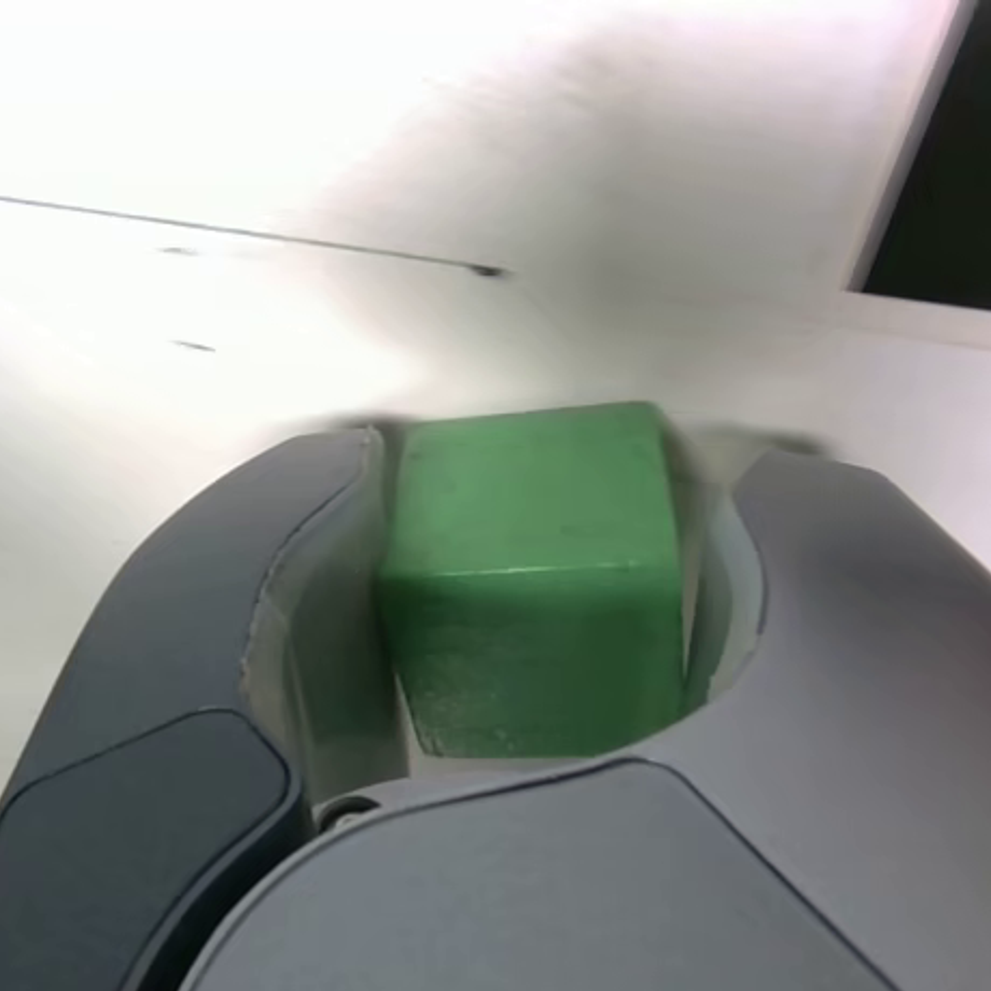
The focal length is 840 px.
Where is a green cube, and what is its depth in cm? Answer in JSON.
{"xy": [528, 580], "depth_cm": 11.1}
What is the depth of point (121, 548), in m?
0.175
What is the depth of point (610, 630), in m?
0.113
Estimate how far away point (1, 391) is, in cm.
16.0
